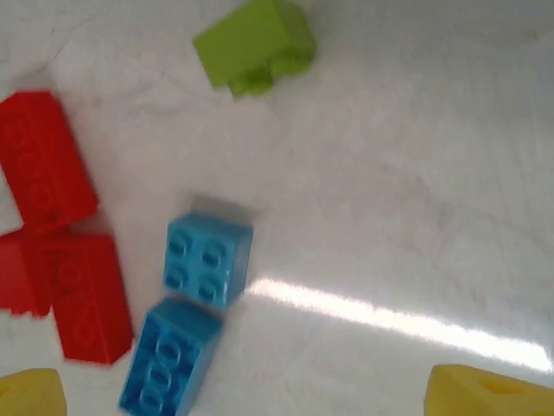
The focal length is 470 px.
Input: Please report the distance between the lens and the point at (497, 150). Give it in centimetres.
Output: 16.6
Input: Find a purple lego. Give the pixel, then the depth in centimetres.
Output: not in the image
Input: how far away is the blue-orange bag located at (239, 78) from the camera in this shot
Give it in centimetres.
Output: no blue-orange bag in this image
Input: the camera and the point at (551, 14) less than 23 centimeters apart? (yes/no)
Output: yes
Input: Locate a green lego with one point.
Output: (256, 40)
